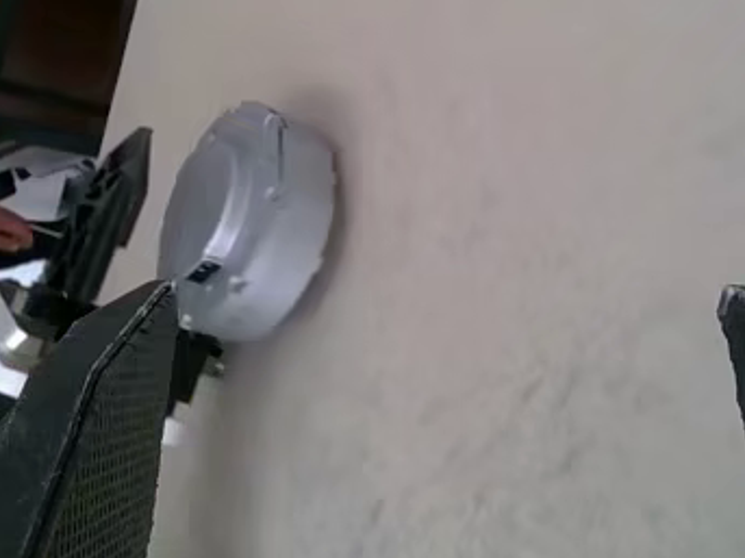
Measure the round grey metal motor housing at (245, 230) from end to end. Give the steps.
Real size ≈ 9.2 cm
Endpoints: (213, 337), (281, 115)
Size in pixels = √((281 - 213)² + (337 - 115)²) = 232 px
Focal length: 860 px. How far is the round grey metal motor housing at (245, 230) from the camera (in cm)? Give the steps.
Depth = focal length · real size / size in pixels = 860 · 9.2 / 232 = 34.1 cm
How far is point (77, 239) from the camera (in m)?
0.370
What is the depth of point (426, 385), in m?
0.254
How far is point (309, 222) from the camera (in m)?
0.319
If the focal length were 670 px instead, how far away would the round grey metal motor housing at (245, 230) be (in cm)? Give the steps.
Depth = focal length · real size / size in pixels = 670 · 9.2 / 232 = 26.6 cm
